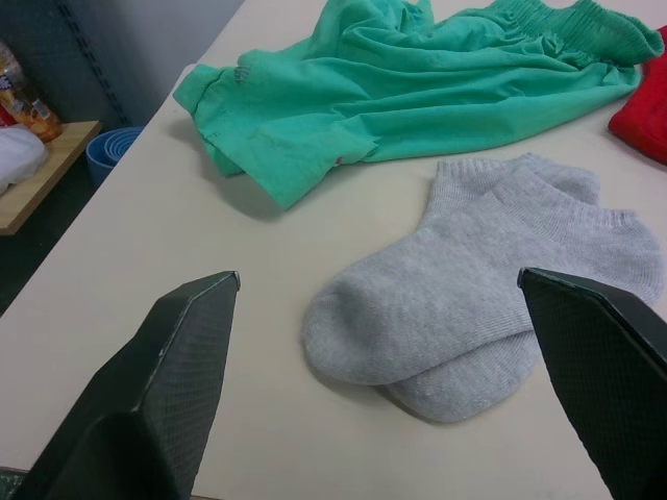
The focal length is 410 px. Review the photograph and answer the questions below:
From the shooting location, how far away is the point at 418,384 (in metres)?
0.155

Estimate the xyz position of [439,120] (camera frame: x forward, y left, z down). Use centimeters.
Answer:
(28.4, -7.3, -9.0)

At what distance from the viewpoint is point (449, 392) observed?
151 millimetres

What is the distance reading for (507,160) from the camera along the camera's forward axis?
0.836 feet

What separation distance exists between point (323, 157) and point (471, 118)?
4.36 inches

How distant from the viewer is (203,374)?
0.249 ft

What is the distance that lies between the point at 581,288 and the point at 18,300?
0.918 ft

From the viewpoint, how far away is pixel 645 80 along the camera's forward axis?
1.016 feet

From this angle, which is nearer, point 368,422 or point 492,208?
point 368,422

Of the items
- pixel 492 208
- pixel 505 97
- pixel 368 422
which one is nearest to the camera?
pixel 368 422

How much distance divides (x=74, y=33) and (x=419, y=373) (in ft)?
3.453

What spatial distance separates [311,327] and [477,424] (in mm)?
76

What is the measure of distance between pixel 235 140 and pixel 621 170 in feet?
0.845

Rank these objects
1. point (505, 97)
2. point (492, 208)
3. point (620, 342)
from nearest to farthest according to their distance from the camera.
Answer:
point (620, 342)
point (492, 208)
point (505, 97)

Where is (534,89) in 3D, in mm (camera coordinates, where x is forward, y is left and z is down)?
(310, -153, -123)

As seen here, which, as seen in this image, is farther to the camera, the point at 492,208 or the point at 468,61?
the point at 468,61

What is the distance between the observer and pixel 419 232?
21.2cm

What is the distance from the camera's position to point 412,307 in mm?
167

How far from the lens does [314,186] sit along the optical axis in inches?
10.53

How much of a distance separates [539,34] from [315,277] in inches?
12.39

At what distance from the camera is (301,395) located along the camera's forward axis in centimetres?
16.9

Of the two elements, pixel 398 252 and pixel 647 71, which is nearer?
pixel 398 252

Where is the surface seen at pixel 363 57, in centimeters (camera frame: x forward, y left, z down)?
(32.4, -2.4, -15.2)
